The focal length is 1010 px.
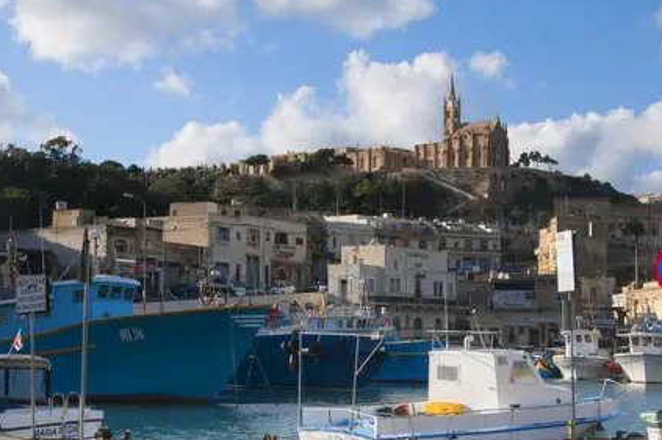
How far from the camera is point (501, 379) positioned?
22.1 metres

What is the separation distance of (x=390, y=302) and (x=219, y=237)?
13.6 m

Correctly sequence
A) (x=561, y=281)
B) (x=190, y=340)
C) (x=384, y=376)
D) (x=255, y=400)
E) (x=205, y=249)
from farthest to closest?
(x=205, y=249), (x=384, y=376), (x=255, y=400), (x=190, y=340), (x=561, y=281)

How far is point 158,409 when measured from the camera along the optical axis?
118 ft

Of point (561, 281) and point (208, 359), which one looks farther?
point (208, 359)

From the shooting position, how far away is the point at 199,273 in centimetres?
6644

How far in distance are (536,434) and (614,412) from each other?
10.7 ft

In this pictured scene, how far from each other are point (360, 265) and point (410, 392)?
2176 centimetres

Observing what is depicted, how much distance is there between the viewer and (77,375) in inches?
1391

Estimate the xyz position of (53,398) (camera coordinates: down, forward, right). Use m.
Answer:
(4.31, 24.30, -6.69)

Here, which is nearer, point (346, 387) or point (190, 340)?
point (190, 340)

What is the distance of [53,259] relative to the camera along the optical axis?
66600 millimetres

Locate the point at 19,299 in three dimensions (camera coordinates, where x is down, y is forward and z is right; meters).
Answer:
(1.37, 17.28, -5.34)

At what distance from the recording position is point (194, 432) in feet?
97.9

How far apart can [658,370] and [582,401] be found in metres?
40.7

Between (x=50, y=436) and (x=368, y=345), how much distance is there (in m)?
30.5

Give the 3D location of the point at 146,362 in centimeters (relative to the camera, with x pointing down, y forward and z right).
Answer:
(512, 3619, -663)

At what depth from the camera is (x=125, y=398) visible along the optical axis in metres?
36.2

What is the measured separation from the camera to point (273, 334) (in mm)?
49264

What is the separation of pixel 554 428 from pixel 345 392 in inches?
1060

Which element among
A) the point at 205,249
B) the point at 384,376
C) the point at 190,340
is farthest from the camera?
the point at 205,249

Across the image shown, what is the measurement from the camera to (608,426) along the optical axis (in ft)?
104

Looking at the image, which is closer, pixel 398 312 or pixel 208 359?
pixel 208 359
